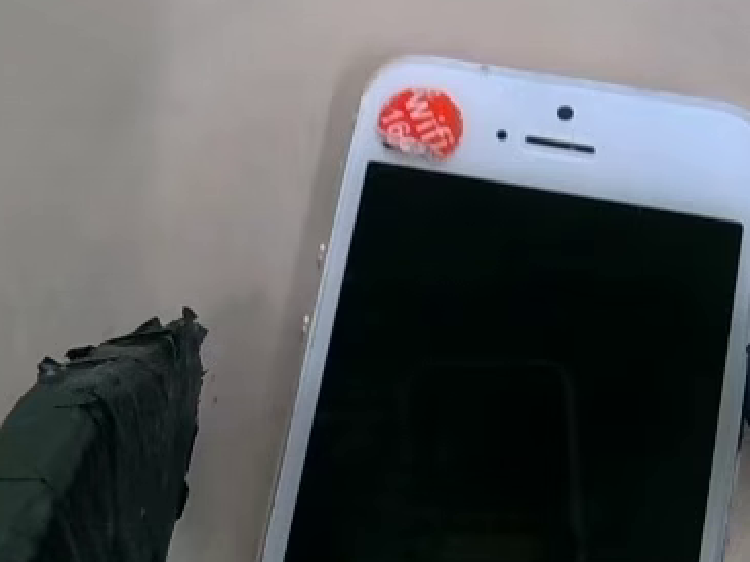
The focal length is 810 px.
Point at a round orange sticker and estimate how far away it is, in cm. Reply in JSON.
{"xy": [423, 122], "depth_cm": 11.0}
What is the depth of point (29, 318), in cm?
11.3
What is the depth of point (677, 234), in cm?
10.5
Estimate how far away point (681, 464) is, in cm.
10.0
